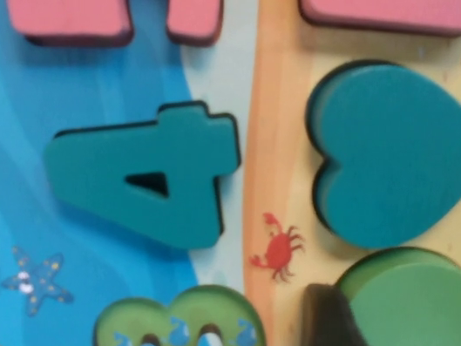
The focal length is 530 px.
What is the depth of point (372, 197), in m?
0.105
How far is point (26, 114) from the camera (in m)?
0.105
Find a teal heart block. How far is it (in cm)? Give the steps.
Location: (403, 152)
Edges: (315, 88), (444, 217)
Span in pixels = sqrt((444 - 315)**2 + (217 - 88)**2) = 182 px
Actual span ~ 3.6 cm
Distance from the camera = focal length * actual span / span in pixels = 530 * 3.6 / 182 = 10.5 cm
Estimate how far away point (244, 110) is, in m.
0.105
